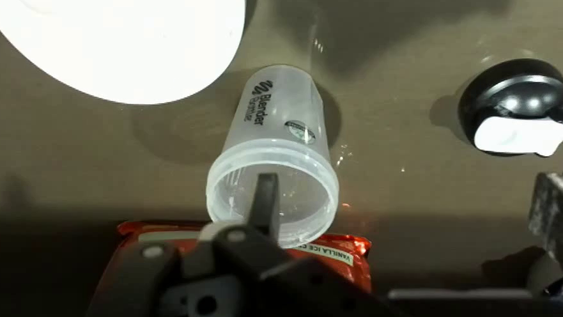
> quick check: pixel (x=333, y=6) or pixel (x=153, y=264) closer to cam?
pixel (x=153, y=264)
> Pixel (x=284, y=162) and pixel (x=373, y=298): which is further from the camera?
pixel (x=284, y=162)
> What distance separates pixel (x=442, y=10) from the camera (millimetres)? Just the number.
355
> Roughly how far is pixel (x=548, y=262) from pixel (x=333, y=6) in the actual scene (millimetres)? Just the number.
409
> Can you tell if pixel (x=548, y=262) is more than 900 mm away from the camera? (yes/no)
no
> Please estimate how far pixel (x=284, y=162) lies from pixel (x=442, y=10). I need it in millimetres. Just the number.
181
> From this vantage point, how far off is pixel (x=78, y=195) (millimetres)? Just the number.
527
